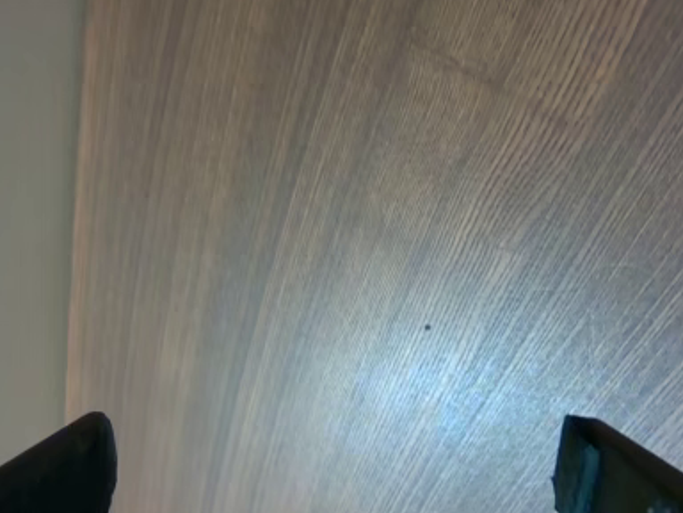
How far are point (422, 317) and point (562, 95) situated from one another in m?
0.152

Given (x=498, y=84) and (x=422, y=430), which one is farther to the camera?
(x=422, y=430)

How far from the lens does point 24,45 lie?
1.414 ft

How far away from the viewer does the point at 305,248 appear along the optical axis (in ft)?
1.281

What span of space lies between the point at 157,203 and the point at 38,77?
137mm

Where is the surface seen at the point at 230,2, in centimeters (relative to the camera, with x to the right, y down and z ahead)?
(-7.2, -16.4, 36.7)

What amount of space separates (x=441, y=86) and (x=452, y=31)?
0.028m

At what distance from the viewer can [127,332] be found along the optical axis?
54.5cm

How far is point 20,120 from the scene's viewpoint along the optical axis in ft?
1.509

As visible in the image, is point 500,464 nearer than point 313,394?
Yes

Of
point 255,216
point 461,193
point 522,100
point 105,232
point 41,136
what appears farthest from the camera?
point 105,232

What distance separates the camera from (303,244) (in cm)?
39.1

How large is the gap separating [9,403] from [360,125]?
497mm

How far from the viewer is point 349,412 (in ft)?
1.351

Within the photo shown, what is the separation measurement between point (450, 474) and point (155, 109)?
335 mm

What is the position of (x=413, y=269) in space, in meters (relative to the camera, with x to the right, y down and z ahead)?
(0.043, 0.008, 0.347)

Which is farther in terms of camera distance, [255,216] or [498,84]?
[255,216]

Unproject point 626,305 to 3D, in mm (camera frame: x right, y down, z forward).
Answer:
(141, 24, 283)

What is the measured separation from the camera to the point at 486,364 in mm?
338

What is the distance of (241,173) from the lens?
404mm

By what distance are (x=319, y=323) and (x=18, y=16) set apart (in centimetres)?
31.5

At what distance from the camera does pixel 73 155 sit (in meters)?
0.514

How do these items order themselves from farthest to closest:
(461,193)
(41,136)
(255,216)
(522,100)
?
(41,136) > (255,216) > (461,193) > (522,100)
